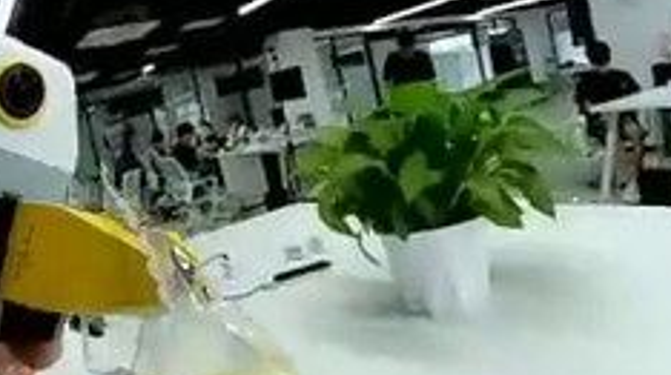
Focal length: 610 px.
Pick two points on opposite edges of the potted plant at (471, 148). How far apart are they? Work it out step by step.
Physical span ≈ 30.1 cm
Edge pixels: (383, 240), (532, 86)
Span in the image = √((532 - 383)² + (240 - 86)²) = 214 px
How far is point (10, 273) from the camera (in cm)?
13.6
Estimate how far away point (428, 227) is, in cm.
79.9
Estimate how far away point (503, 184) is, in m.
0.776
